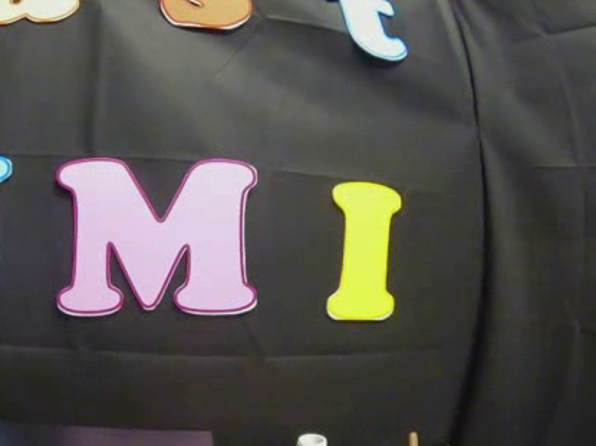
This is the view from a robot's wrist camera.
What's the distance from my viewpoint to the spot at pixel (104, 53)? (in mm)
814 millimeters
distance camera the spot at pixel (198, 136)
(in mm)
866 millimeters
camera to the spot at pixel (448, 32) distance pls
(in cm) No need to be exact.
126 centimeters
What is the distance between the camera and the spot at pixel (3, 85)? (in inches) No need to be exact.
28 inches
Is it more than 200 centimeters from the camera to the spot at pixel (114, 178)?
No
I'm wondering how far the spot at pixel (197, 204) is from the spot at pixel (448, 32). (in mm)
1003 millimeters
